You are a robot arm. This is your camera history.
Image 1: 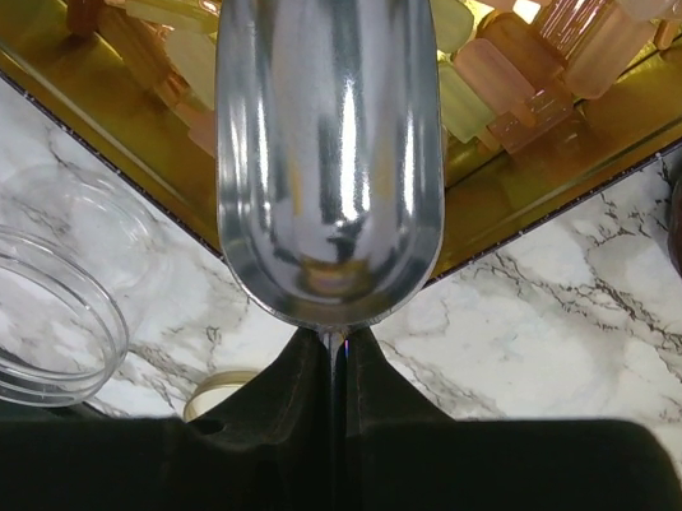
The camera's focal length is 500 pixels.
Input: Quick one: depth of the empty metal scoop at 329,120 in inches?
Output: ~5.1 inches.
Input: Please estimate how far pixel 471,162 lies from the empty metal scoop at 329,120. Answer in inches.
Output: ~2.8 inches.
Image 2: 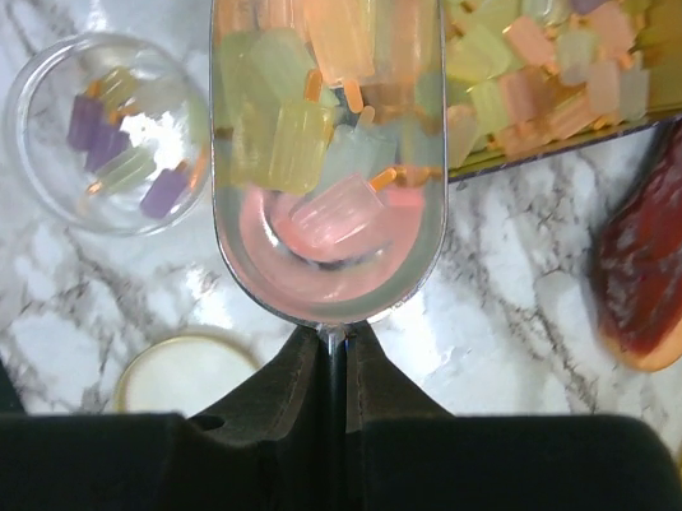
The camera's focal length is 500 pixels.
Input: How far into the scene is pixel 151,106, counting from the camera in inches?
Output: ~10.3 inches.
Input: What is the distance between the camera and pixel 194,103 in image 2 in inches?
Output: ~10.4 inches.
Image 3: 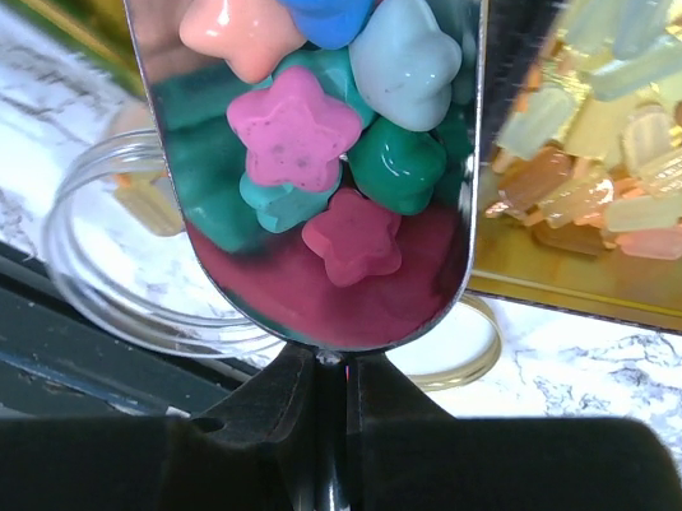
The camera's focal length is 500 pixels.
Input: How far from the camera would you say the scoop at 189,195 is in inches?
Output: ~4.5 inches.
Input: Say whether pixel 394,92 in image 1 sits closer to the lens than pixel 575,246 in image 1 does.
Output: Yes.
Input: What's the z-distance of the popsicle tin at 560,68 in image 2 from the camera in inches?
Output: ~10.2 inches.
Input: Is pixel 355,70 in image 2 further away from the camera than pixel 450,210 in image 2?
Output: No.
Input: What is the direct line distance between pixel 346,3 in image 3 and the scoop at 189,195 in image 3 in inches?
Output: ~2.1 inches.
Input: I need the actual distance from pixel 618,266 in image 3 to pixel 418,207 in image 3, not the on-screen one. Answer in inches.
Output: ~5.1 inches.
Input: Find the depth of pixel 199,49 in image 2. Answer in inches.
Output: ~10.2 inches.
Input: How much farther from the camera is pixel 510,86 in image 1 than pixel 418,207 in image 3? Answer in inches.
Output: 1.9 inches.
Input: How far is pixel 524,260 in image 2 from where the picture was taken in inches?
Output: ~11.4 inches.
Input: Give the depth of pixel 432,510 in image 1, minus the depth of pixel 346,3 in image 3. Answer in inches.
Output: -2.4 inches.
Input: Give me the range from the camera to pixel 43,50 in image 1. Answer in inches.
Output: ~5.8 inches.
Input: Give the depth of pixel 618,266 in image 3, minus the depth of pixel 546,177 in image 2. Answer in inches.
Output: -3.3 inches.
